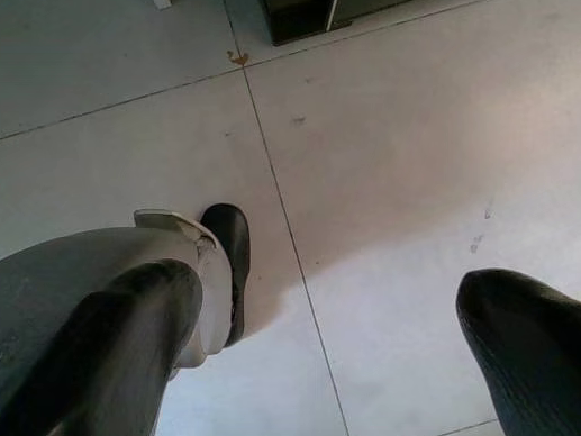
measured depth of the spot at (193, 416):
65 centimetres
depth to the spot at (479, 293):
9 centimetres
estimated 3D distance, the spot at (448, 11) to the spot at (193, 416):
67 centimetres
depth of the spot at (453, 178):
64 centimetres
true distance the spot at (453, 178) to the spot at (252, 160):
28 centimetres
